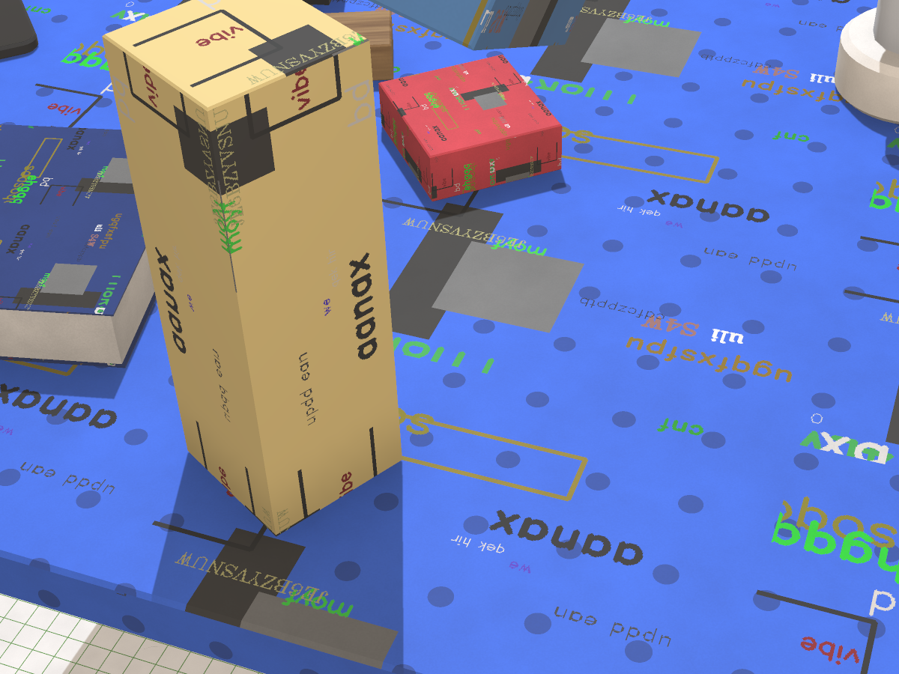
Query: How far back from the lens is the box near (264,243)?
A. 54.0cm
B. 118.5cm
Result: A
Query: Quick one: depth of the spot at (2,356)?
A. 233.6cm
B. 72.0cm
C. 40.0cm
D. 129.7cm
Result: B
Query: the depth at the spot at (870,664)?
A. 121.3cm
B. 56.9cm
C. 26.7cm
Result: B
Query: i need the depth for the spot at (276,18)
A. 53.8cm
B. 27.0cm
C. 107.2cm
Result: A
